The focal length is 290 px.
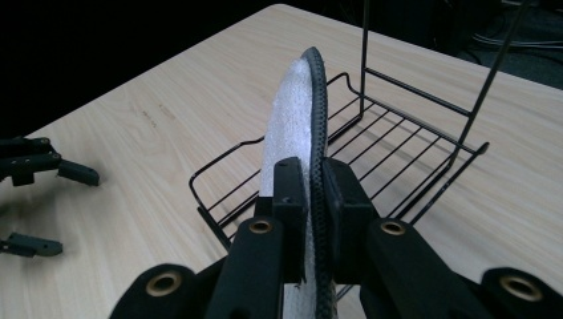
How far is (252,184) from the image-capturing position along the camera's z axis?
0.297m

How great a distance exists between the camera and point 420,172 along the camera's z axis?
0.268 metres

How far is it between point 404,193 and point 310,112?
176mm

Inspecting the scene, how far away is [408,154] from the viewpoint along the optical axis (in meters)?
0.283

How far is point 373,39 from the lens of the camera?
432 millimetres

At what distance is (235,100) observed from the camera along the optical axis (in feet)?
1.302

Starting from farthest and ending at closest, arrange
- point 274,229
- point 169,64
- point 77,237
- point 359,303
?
point 169,64, point 77,237, point 359,303, point 274,229

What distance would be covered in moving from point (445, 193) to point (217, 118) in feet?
0.894

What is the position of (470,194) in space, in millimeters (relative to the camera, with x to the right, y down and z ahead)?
(162, 30, 244)

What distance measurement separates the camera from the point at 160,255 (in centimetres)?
26.4

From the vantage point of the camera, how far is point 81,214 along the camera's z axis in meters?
0.316

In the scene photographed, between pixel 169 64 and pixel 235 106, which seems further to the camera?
pixel 169 64

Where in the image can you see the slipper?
[292,120]

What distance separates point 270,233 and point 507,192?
259 millimetres

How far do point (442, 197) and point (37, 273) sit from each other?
0.385 meters

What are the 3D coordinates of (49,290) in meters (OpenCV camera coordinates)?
(-0.213, 0.121, 0.264)

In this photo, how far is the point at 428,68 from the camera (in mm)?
364

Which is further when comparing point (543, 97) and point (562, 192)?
point (543, 97)
